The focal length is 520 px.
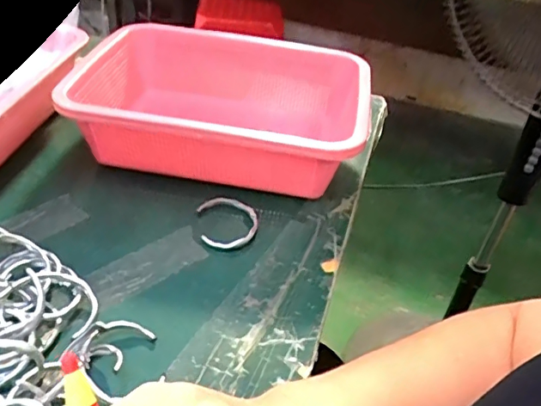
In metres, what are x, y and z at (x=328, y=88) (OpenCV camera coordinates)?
(0.068, -0.135, 0.613)

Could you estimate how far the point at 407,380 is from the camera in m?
0.277

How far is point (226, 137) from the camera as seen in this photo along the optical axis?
18.18 inches

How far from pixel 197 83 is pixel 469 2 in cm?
35.1

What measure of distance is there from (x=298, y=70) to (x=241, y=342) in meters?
0.353

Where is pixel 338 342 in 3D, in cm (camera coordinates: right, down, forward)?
(18.9, 38.6, 144.0)

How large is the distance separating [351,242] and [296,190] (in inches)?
39.31

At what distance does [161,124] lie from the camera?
47.1cm

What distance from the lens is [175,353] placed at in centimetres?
38.2

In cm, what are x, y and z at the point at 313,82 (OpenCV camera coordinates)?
(5.2, -14.4, 62.1)

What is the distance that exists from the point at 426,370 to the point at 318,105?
0.411 m

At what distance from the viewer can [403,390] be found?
10.62 inches

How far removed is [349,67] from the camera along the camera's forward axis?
0.574 meters

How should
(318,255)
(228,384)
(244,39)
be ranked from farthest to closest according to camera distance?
(244,39)
(318,255)
(228,384)

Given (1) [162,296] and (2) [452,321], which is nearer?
(2) [452,321]

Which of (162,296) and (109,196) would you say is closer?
(162,296)

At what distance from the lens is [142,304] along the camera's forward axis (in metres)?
0.415

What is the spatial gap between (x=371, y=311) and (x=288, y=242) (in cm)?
103.6

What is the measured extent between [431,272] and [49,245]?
134.2cm

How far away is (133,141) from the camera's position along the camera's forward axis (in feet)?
1.641

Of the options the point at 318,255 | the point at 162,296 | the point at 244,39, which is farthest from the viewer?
the point at 244,39

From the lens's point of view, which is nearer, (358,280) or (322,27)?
(358,280)

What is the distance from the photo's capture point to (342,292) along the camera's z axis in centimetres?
144.2
